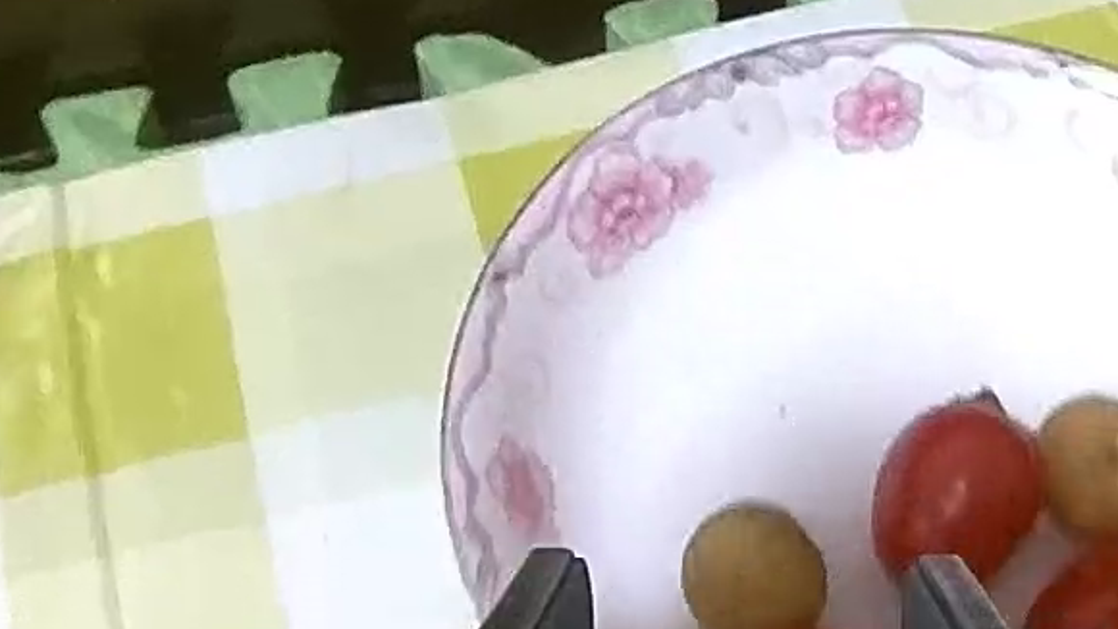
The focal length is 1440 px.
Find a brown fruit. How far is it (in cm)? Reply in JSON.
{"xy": [1107, 464], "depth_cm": 25.1}
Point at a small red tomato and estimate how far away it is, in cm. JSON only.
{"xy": [957, 481], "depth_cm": 24.4}
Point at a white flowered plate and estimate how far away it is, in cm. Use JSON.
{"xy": [808, 246], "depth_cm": 29.7}
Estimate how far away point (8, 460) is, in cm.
26.2
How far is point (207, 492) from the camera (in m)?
0.264
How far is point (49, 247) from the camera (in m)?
0.292
